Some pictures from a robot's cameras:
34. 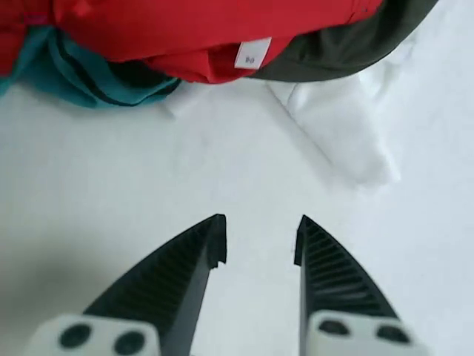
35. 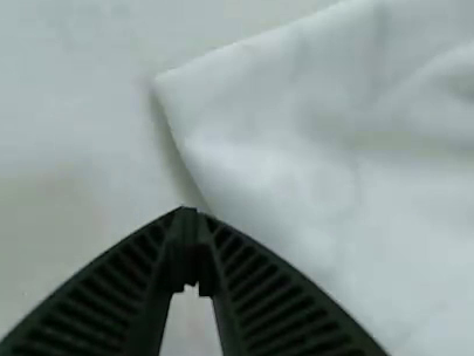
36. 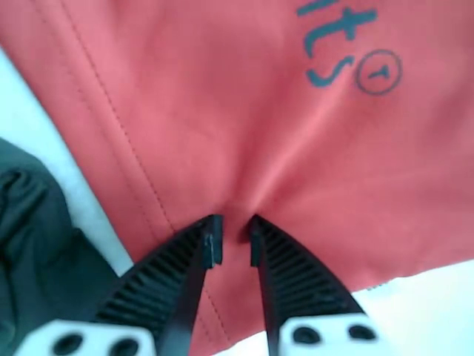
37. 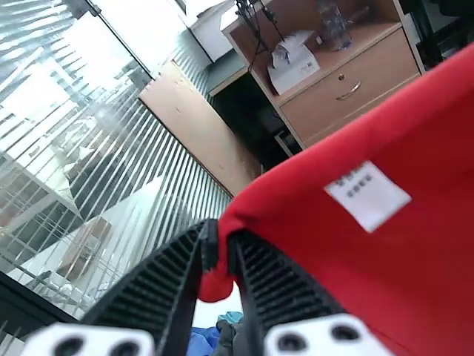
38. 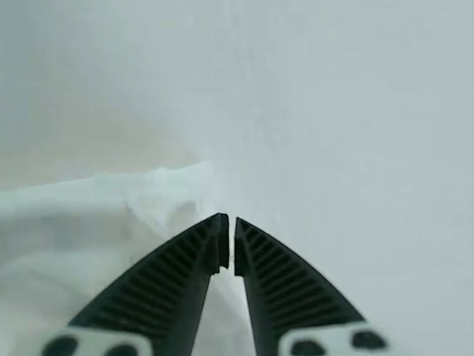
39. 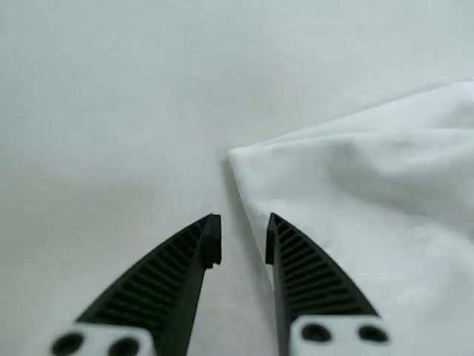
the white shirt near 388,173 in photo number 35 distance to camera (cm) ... 17.5
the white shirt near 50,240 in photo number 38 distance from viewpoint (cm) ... 18.3
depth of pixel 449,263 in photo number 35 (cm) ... 17.9
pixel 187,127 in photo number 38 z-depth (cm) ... 17.1
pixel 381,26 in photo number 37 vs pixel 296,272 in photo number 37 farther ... pixel 381,26 in photo number 37
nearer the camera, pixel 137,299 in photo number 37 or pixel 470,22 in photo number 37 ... pixel 137,299 in photo number 37
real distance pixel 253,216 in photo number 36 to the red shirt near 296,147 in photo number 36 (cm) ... 2.8
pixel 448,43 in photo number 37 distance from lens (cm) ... 206.3
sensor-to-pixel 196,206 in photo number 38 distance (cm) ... 17.8
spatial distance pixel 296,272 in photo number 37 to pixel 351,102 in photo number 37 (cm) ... 143.4
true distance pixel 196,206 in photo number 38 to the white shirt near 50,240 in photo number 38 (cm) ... 7.2
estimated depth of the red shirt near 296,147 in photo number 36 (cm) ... 10.5
